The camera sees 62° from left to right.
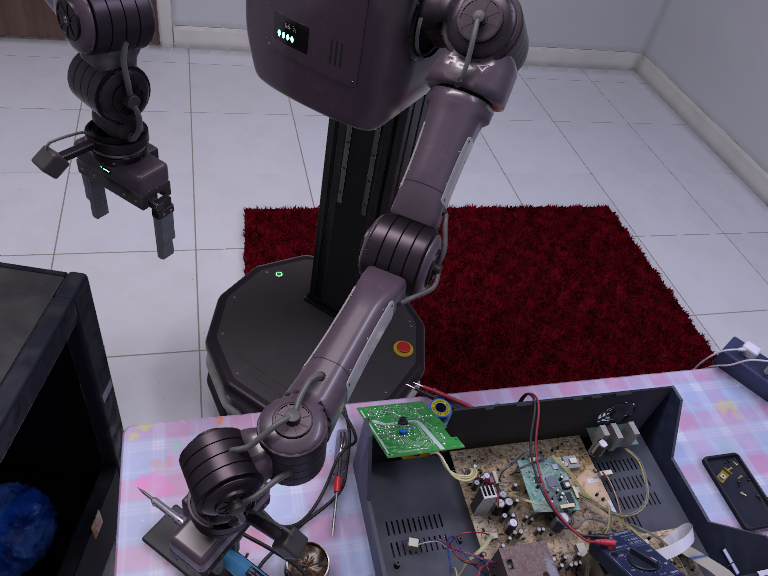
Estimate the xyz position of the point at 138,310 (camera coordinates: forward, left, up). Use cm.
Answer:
(179.9, 69.4, -6.4)

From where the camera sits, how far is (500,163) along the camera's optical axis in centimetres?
264.6

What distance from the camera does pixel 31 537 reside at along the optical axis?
121.3 cm

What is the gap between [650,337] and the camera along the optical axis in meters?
2.048

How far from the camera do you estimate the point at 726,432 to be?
1106 millimetres

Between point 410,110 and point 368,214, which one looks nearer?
point 410,110

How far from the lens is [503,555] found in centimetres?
80.9

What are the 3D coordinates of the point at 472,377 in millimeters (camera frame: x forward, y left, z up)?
(1814, -252, -255)

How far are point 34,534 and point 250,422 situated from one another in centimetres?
59.1

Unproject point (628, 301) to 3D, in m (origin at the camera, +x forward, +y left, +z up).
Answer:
(2.154, -0.827, -0.046)

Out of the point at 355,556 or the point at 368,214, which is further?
the point at 368,214

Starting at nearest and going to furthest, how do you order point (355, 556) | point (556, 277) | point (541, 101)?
1. point (355, 556)
2. point (556, 277)
3. point (541, 101)

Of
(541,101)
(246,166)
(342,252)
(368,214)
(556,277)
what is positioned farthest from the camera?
(541,101)

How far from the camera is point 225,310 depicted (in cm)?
150.4

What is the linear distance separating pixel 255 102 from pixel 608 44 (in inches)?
76.88

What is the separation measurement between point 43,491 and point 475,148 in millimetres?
2020

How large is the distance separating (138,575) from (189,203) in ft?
5.075

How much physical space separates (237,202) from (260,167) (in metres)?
0.227

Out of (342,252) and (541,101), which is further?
(541,101)

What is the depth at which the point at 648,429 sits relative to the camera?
1041 millimetres

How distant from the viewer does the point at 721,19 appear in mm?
2955

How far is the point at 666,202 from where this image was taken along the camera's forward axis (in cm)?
264.1

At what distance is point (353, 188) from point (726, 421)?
0.809m
